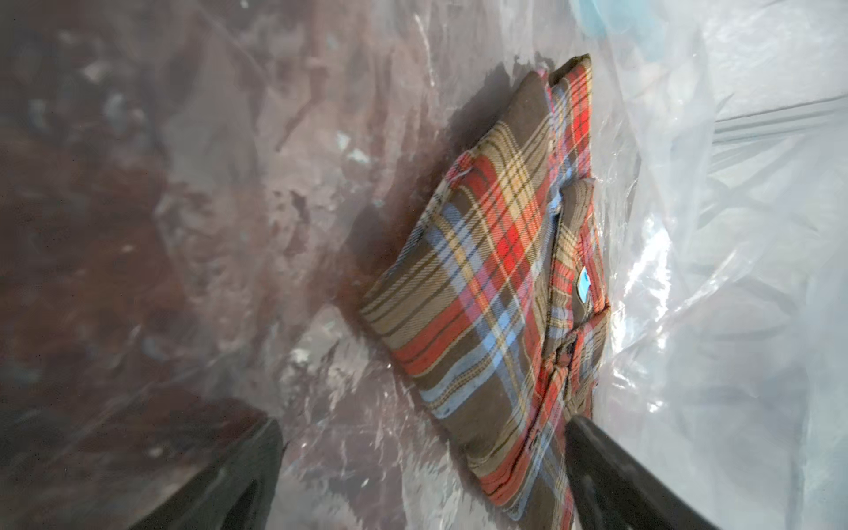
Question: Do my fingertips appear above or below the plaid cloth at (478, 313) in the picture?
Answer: Below.

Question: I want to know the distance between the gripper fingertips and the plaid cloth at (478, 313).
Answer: About 6 centimeters.

